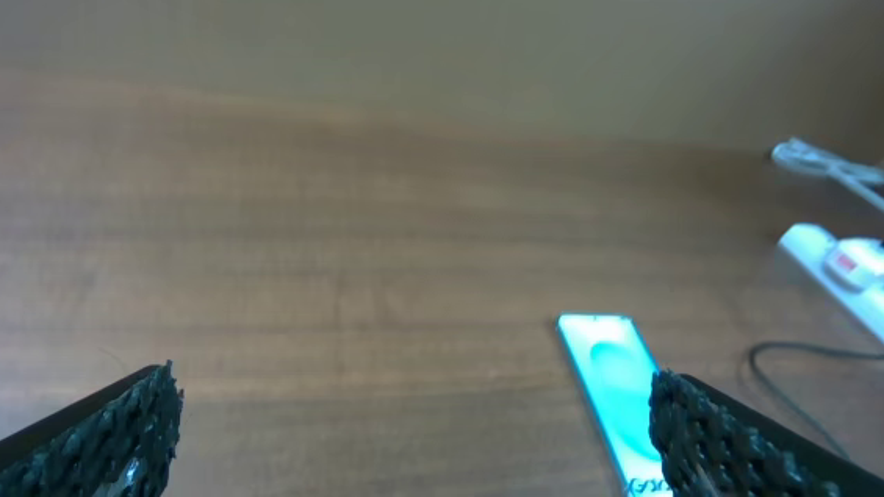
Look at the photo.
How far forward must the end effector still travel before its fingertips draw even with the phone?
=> ~22.5cm
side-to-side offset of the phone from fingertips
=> right: 14.3cm
